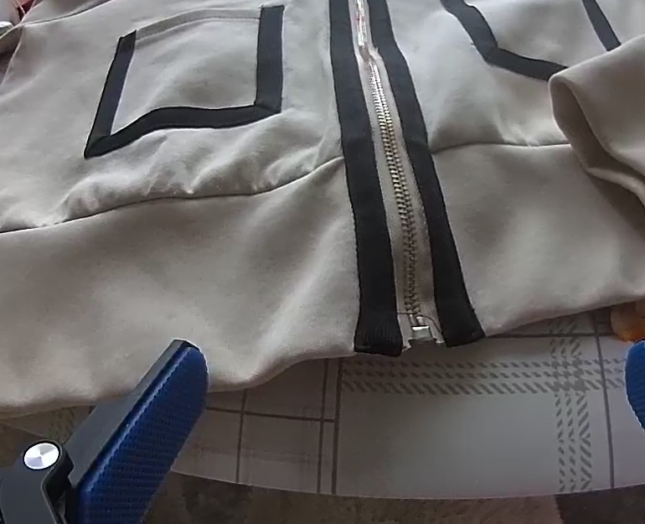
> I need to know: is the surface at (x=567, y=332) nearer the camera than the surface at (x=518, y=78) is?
yes
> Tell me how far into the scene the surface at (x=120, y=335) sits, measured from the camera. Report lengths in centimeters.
16.5 centimetres
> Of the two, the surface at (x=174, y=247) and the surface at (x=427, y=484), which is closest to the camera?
the surface at (x=427, y=484)
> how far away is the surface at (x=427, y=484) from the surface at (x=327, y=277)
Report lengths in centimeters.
7.1 centimetres
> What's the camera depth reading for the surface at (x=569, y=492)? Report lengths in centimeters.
13.7 centimetres
